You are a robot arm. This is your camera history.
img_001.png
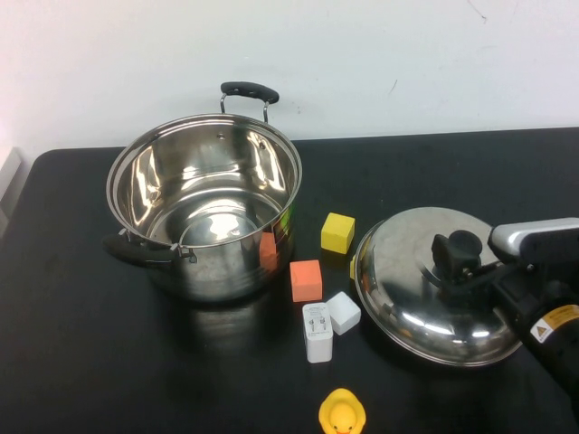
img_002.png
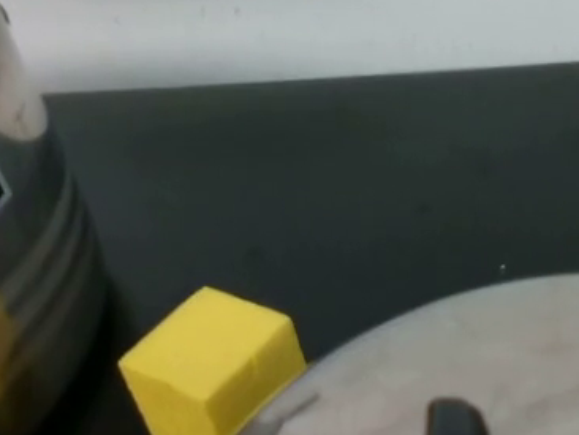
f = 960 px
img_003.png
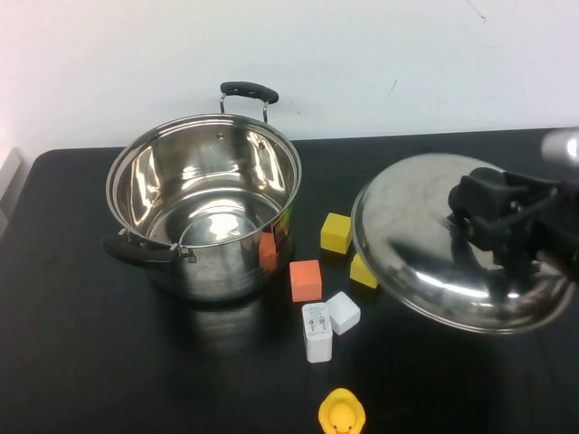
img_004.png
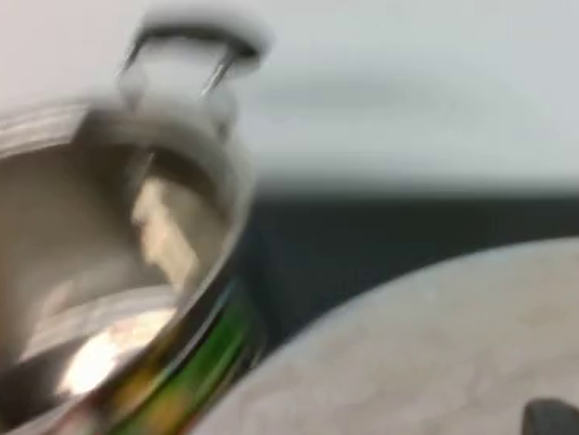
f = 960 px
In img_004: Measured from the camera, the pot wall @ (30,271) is 19.2 inches away.
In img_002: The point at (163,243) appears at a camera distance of 14.9 inches.
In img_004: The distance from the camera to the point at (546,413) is 4.3 inches.
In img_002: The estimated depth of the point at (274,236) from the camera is 14.5 inches.
